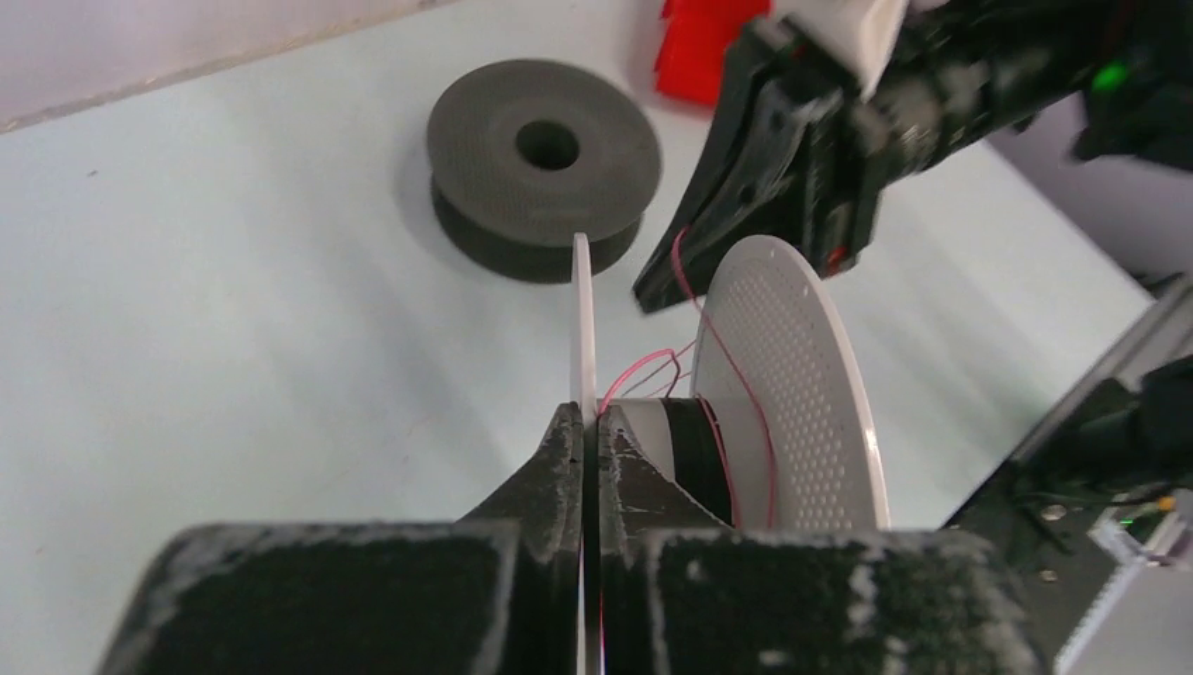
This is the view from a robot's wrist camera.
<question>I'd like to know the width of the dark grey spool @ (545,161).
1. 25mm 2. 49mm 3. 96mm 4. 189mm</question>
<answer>4</answer>
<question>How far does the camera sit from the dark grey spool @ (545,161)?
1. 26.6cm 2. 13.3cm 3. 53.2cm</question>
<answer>3</answer>
